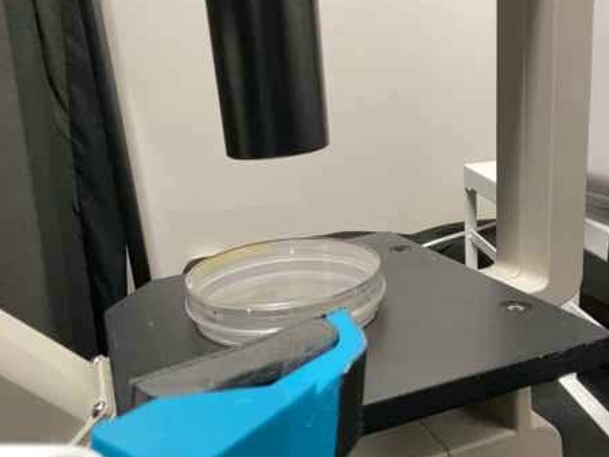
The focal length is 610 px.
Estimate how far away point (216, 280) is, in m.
0.281
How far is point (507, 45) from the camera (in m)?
0.321
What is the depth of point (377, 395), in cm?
21.4
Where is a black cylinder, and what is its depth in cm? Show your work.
Location: (263, 15)
Edge pixels: (215, 65), (320, 53)
Span in the image = √((320 − 215)² + (65 − 53)²) = 106 px
Physical span ≈ 4.2 cm
Depth = focal length × physical span / span in the image = 610 × 4.2 / 106 = 24.2 cm
